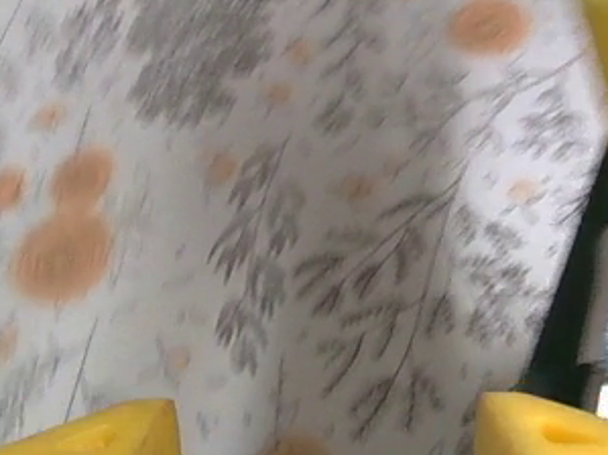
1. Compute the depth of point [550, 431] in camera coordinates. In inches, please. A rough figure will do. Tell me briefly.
I'd estimate 3 in.
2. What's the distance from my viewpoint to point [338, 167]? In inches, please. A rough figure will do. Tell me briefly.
Around 13 in.
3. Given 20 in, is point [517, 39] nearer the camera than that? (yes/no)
yes
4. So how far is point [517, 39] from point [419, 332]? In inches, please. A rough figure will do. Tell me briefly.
Somewhere around 6 in.
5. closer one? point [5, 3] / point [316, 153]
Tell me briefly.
The nearer one is point [316, 153].
